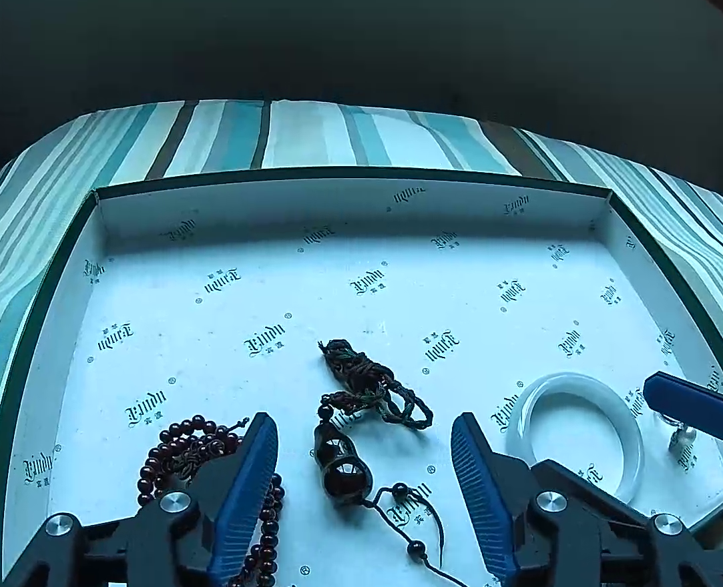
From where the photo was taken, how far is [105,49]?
459mm

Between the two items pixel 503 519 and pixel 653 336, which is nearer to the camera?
pixel 503 519

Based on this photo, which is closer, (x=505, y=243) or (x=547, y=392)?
(x=547, y=392)

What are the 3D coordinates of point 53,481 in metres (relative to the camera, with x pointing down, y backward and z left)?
(0.071, -0.116, 0.123)

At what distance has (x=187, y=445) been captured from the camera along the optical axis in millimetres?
128

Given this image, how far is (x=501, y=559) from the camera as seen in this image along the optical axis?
0.215 feet

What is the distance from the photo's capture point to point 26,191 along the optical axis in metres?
0.273

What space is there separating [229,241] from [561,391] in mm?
185

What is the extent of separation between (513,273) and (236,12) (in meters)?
0.529

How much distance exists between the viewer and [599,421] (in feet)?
0.532

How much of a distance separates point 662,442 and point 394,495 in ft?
0.465

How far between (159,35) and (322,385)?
1.942 ft

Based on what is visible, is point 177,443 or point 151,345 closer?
point 177,443

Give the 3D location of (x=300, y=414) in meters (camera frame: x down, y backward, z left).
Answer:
(0.047, -0.153, 0.024)

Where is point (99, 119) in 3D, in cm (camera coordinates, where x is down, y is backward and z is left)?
(-20.1, -36.3, 29.3)

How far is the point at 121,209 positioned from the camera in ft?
0.640

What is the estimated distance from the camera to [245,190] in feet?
0.681

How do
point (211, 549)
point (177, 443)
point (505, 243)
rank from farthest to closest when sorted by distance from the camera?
point (505, 243), point (177, 443), point (211, 549)

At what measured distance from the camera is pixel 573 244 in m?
0.252

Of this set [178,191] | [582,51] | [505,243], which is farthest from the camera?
[582,51]

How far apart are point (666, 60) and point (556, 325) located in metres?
0.707

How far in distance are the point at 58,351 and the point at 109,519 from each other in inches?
3.03

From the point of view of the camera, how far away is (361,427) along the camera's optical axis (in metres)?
0.152
